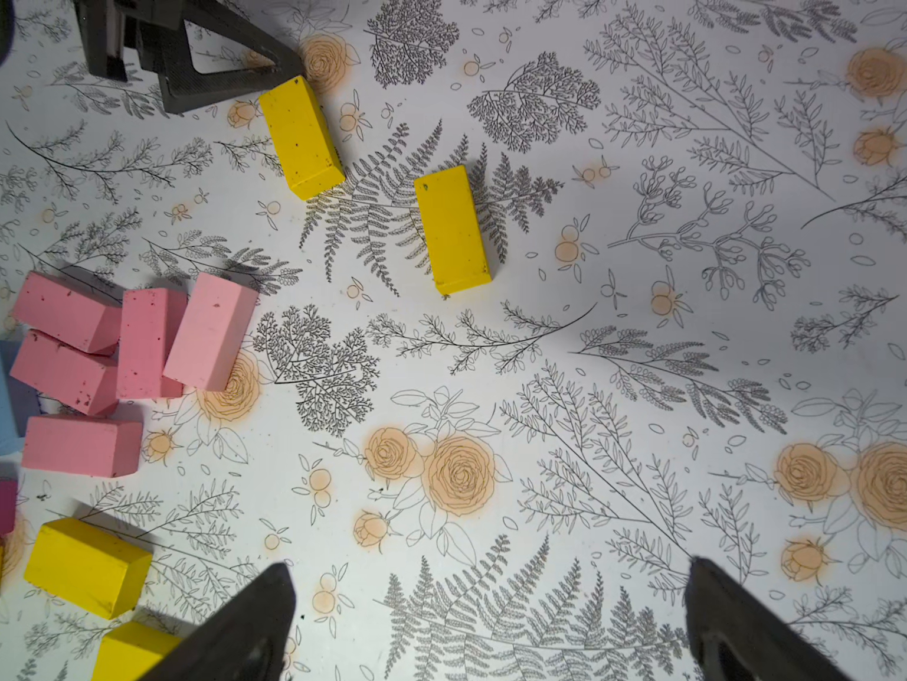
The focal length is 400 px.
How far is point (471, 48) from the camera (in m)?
0.244
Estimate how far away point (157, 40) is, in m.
0.205
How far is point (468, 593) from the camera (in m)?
0.211
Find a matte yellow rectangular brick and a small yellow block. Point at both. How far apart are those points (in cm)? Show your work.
Matte yellow rectangular brick: pixel (136, 645), depth ≈ 21.5 cm
Small yellow block: pixel (92, 569), depth ≈ 22.2 cm
Gap in the image plane ≈ 4.6 cm
Depth gap = 22.2 - 21.5 = 0.7 cm
Straight-line distance = √(gap in the image plane² + depth gap²) = √(4.6² + 0.7²) = 4.7 cm
